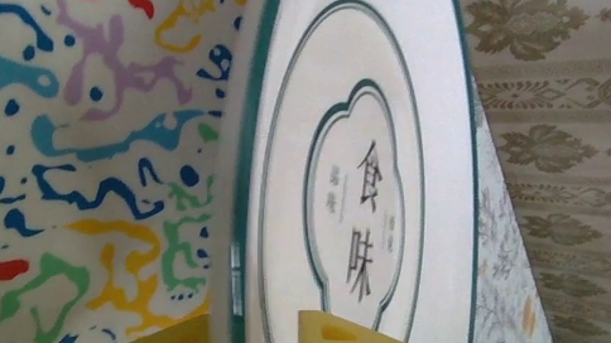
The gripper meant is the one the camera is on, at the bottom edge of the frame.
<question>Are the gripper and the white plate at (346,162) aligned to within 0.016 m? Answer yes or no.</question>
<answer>No.</answer>
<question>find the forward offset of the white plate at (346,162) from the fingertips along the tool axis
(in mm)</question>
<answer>70 mm.</answer>
